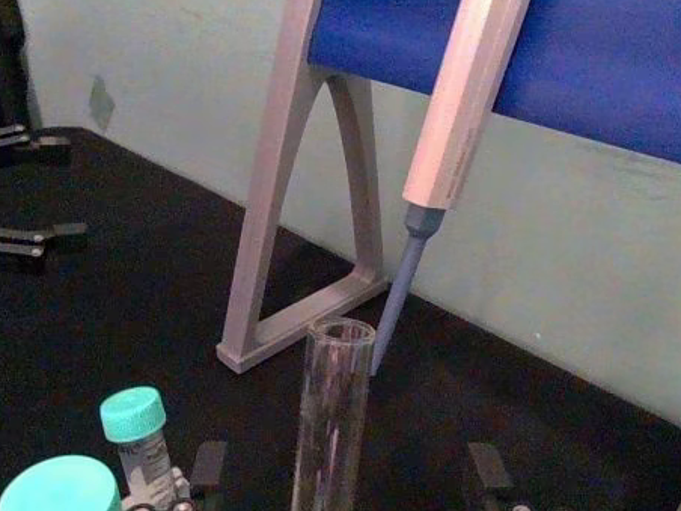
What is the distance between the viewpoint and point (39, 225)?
580mm

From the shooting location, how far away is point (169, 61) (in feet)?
2.13

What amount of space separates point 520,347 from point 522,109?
0.814 ft

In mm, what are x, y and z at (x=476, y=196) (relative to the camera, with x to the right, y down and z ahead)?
(101, -43, 446)

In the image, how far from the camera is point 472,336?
463 mm

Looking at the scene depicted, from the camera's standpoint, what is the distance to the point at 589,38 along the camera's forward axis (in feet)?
0.81

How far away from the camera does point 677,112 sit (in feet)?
0.75

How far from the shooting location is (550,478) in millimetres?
349

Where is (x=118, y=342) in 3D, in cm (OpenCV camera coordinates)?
(-16.4, 6.4, 42.9)

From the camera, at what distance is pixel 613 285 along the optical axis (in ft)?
1.31

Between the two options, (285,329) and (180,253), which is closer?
(285,329)

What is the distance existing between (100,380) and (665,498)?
1.174ft

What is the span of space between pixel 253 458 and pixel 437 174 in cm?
20.1

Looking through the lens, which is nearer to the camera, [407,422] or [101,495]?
[101,495]

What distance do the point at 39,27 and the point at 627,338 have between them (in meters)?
0.83

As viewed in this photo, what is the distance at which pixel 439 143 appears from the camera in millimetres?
262
